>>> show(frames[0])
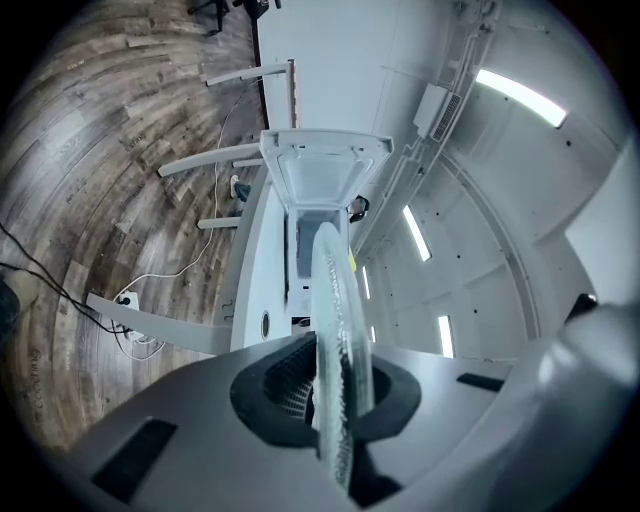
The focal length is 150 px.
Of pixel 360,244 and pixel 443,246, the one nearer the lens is pixel 443,246.
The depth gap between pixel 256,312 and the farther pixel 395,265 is 4.14 meters.
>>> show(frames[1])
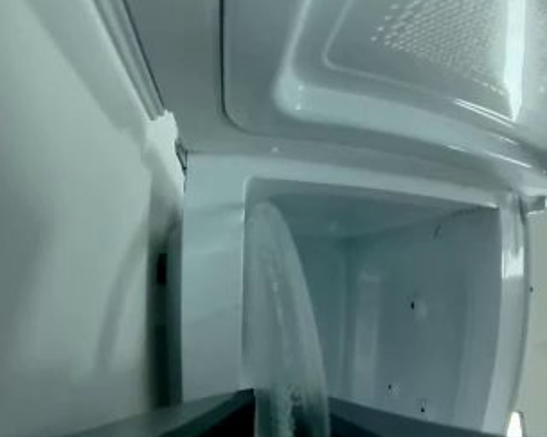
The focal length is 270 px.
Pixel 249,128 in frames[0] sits 1.56 meters from the camera.
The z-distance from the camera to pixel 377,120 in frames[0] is 2.24 meters.
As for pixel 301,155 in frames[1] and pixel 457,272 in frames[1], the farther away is pixel 457,272 in frames[1].
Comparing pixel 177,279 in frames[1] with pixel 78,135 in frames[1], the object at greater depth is pixel 177,279 in frames[1].
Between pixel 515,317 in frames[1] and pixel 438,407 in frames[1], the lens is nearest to pixel 515,317 in frames[1].
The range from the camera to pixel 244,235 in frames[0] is 0.31 meters.
